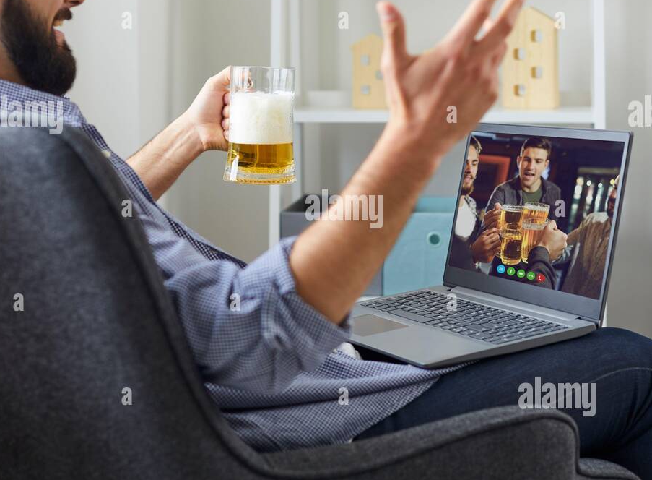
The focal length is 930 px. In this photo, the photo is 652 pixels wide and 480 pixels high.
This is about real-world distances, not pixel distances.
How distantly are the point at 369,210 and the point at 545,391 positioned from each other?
1.37ft

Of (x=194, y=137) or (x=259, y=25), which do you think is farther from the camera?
(x=259, y=25)

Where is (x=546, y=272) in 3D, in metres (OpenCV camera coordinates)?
(0.32, 0.05, 1.35)

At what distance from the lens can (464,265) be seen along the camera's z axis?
58.2 inches

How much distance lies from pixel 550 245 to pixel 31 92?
77 centimetres

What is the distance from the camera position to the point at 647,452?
3.58ft

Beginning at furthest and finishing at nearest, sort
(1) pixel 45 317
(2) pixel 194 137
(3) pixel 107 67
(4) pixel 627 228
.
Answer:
(4) pixel 627 228 > (3) pixel 107 67 > (2) pixel 194 137 > (1) pixel 45 317

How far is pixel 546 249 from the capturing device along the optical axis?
1362mm

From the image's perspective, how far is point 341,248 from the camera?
0.76 metres

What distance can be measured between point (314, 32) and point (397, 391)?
1369 mm

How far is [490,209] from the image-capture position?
4.76ft

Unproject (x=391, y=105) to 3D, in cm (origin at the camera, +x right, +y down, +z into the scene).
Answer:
(5, -11, 75)

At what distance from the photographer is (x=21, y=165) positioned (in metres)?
0.69

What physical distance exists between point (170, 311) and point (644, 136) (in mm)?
1680

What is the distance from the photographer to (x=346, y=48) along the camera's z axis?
221cm

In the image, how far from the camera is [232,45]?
224 centimetres

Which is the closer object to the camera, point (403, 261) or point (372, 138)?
point (403, 261)

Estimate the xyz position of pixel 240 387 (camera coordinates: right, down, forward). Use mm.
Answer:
(-78, 135, 845)

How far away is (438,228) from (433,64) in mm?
1134

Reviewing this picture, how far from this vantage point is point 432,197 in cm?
208

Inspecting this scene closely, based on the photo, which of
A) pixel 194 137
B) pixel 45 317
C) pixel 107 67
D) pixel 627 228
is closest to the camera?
pixel 45 317

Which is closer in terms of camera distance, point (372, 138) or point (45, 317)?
point (45, 317)

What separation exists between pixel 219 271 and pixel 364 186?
0.54 ft
